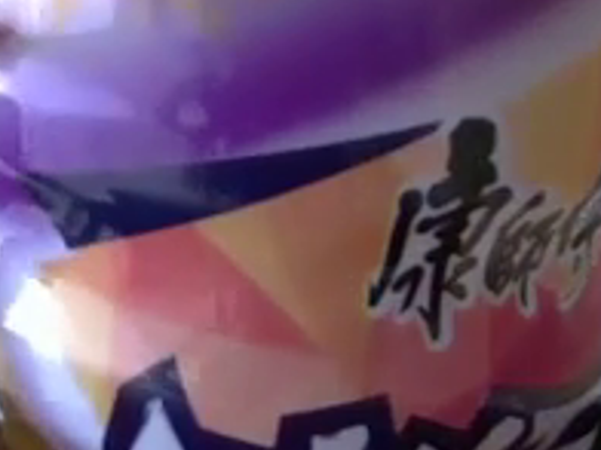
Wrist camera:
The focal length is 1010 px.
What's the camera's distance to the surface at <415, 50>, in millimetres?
About 64 mm

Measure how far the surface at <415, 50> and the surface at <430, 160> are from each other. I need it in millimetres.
About 8 mm

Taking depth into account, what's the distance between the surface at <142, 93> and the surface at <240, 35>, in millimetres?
About 7 mm

